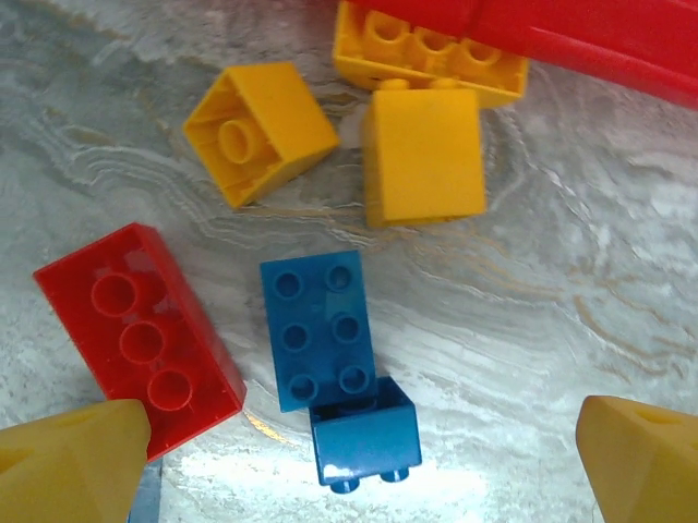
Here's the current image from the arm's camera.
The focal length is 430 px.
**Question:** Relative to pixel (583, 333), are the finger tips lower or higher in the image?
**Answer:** Lower.

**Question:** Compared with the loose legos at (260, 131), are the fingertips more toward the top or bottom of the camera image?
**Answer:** Bottom.

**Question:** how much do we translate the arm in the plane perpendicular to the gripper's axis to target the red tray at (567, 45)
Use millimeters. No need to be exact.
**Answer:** 63 mm right and 76 mm up.

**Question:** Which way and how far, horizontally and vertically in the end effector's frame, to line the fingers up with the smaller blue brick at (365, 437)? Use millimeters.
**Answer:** 2 mm right and 29 mm down.

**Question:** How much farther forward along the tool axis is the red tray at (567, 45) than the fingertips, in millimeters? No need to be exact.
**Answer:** Approx. 78 mm.

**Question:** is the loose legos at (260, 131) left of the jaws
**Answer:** Yes.

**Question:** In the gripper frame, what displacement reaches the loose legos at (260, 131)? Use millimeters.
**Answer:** 30 mm left, 52 mm up and 63 mm forward.

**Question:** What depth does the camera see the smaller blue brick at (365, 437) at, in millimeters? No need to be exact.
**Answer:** Approx. 125 mm.

